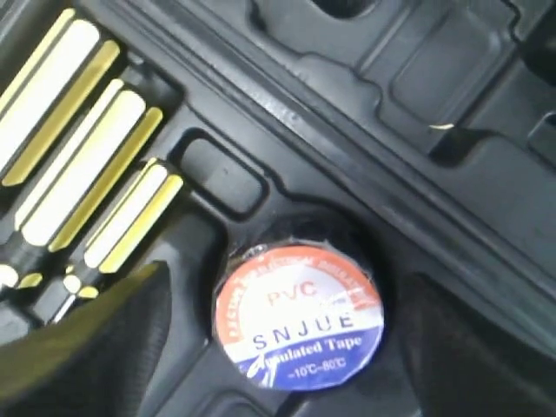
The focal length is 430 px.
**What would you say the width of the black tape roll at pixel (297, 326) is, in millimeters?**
About 50 mm, judging by the image.

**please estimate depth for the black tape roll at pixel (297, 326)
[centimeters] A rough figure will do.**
I'd say 13 cm.

